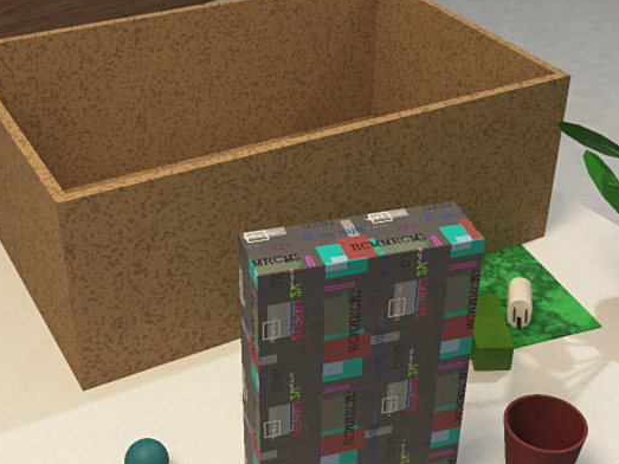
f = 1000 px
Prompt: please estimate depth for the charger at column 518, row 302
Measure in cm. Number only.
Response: 108.1

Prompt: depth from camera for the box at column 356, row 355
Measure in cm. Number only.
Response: 78.0

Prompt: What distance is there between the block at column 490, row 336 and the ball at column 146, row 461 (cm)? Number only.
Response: 37.6

